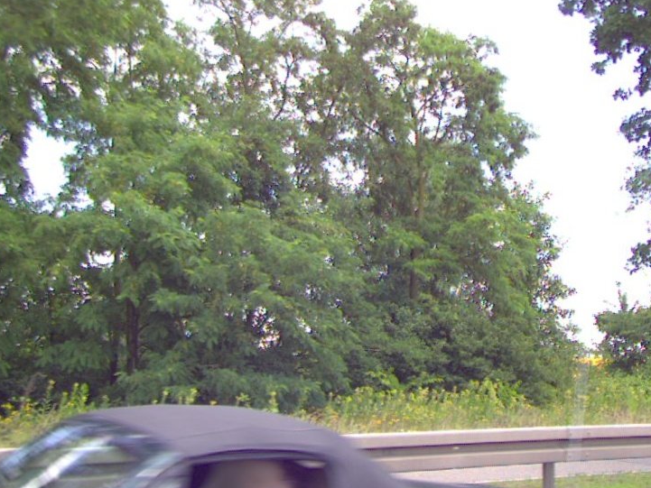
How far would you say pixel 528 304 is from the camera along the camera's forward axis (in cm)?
2754

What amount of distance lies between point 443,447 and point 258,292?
1225cm

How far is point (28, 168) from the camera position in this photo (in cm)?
1927

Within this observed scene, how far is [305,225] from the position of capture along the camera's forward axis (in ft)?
62.7

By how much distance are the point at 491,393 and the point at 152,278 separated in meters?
7.47

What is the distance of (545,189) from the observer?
31.6m

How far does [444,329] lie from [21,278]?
1121 cm

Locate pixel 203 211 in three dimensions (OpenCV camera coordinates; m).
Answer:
(-2.53, -0.62, 18.52)

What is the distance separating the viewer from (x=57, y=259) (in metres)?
16.9

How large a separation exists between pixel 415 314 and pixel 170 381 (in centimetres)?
906

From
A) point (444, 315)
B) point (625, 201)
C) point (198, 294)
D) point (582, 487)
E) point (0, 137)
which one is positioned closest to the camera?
point (582, 487)

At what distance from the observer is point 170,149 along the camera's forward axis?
18947mm

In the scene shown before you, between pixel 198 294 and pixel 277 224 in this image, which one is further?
pixel 277 224

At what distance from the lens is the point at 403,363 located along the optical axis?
73.5ft

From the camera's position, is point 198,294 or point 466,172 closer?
point 198,294

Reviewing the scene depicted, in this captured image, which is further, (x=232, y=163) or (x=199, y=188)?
(x=232, y=163)

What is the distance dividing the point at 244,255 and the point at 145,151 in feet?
10.3

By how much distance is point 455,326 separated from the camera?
74.8 ft

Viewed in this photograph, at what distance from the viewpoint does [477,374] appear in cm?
2247

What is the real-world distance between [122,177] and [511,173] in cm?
1756

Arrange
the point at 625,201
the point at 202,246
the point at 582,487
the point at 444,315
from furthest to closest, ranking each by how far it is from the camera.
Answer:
the point at 625,201 → the point at 444,315 → the point at 202,246 → the point at 582,487

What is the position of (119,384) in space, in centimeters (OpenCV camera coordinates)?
(-463, 304, 1967)

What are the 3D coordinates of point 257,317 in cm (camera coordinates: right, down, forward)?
(-140, 146, 1813)
